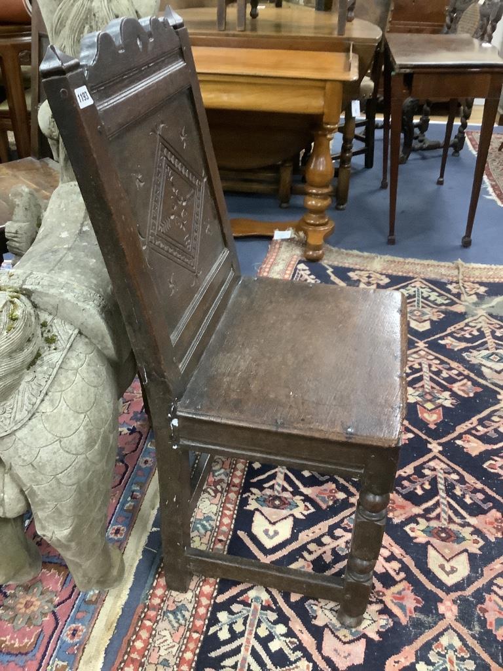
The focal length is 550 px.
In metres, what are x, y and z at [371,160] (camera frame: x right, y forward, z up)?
(0.79, 3.63, 1.15)

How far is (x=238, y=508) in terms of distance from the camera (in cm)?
145

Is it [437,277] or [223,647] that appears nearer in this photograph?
[223,647]

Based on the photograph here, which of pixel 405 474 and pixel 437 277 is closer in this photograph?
pixel 405 474

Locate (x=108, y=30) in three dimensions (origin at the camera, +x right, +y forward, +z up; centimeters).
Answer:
(-21, 82, 45)

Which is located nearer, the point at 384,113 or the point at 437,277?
the point at 437,277

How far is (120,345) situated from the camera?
109 cm

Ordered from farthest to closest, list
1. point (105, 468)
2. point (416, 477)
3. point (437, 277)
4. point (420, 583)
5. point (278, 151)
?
point (278, 151) > point (437, 277) > point (416, 477) > point (420, 583) > point (105, 468)

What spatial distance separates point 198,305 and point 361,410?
381mm

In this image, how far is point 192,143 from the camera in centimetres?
115

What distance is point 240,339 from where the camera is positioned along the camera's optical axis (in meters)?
1.18

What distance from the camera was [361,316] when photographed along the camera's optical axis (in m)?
1.25

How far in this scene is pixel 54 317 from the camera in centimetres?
100

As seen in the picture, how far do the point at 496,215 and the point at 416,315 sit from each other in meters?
1.21

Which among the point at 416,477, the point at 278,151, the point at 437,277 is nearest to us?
the point at 416,477

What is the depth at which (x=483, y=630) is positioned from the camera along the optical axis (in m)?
1.18

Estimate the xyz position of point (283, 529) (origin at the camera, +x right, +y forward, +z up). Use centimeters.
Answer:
(8, 139, -49)

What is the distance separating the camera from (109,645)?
1.13 meters

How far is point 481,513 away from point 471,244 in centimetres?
167

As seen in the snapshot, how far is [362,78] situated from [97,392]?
231 centimetres

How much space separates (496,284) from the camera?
7.92 feet

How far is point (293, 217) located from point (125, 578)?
7.20 feet

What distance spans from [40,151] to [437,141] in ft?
9.62
